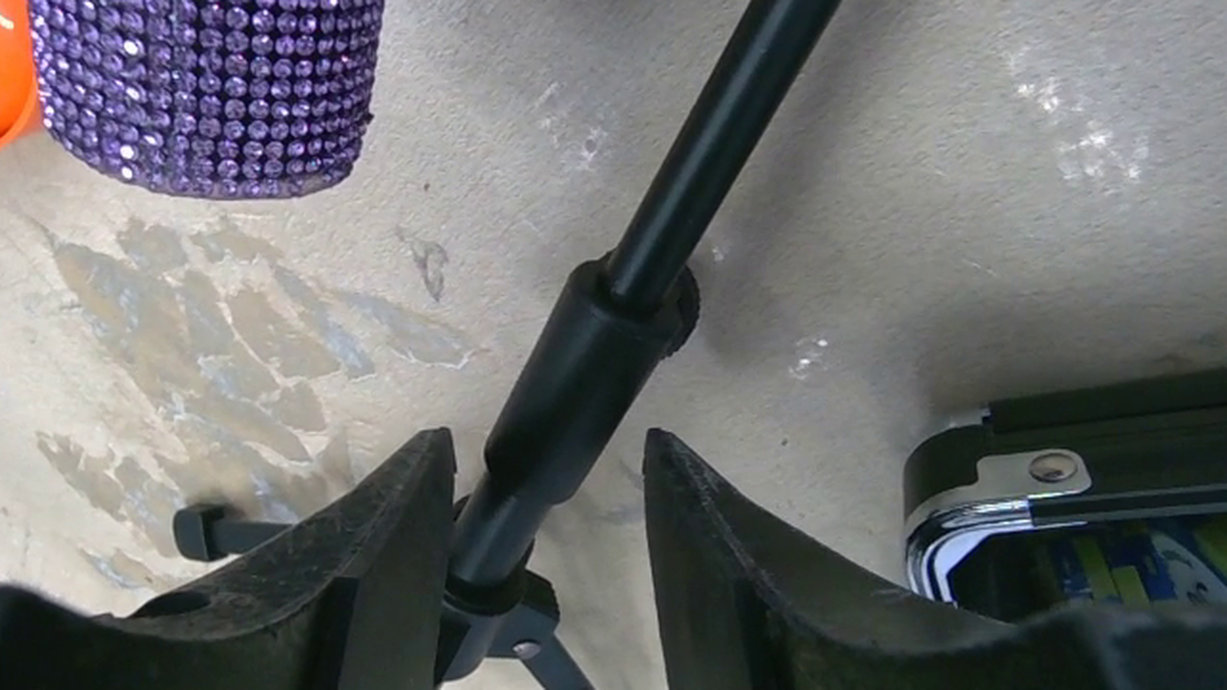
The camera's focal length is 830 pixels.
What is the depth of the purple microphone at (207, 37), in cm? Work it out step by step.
Physical size ≈ 3.1 cm
Endpoints: (33, 37), (377, 37)
Apparent size = 377 − 33 = 344 px
Distance from the camera = focal length × physical size ÷ apparent size = 830 × 3.1 ÷ 344 = 7.5 cm
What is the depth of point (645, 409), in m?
0.177
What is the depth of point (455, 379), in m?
0.190
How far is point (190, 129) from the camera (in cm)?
7.7
